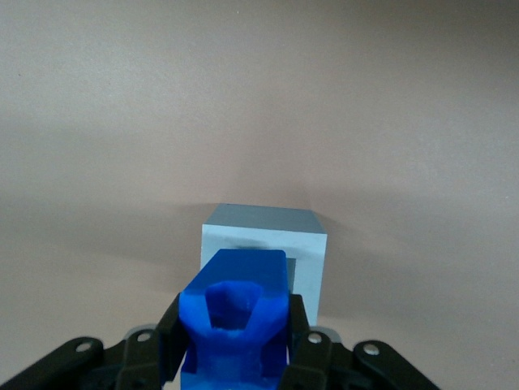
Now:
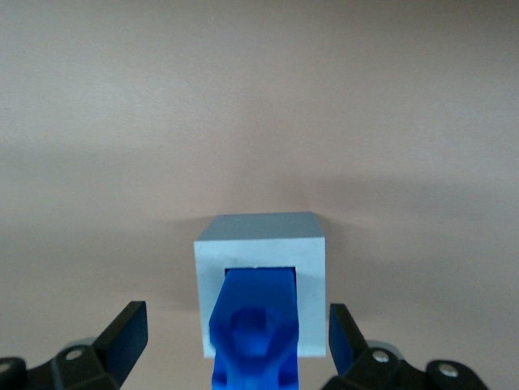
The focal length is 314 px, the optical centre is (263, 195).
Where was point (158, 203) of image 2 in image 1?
[163, 185]
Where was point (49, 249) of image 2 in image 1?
[48, 219]
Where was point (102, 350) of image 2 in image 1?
on the gripper
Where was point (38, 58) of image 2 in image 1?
[58, 28]
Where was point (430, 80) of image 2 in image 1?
[435, 98]
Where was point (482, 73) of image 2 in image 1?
[483, 97]
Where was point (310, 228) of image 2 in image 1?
[312, 224]
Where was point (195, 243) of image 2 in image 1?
[203, 226]
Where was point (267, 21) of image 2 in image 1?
[290, 22]
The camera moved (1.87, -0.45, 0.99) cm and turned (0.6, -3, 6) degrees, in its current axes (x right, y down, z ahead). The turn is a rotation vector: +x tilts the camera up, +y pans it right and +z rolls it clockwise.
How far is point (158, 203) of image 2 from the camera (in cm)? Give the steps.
Same point in image 1: (163, 185)
Lens distortion: small
With the camera's turn undone = (163, 185) rotated by (-0.6, 3, -6) degrees = (180, 198)
Shift in x = 180 - 158 = 22 px
Pixels from centre = 180 - 263 = -83 px
Depth = (focal length · move right - pixels from centre · move ahead) / shift = (314 · 1.87 - (-83) · 0.99) / 22 = (587.18 - (-82.17)) / 22 = 669.35 / 22 = 30.4 cm
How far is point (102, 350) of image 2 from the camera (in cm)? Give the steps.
Same point in image 1: it moves with the camera, so can't triangulate
Depth by eye ≈ 10.4 cm
